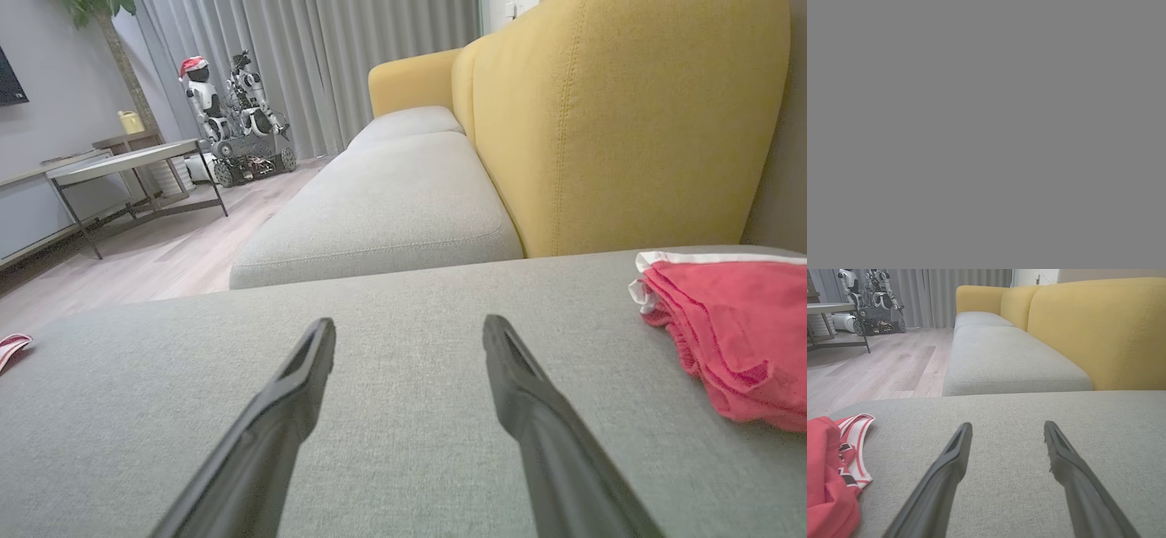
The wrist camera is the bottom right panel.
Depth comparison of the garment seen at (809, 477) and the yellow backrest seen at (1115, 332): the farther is the yellow backrest.
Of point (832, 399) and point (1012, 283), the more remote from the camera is point (1012, 283).
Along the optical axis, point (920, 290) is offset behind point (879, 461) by 3031 mm.
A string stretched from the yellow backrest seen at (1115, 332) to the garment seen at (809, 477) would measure 831 mm.
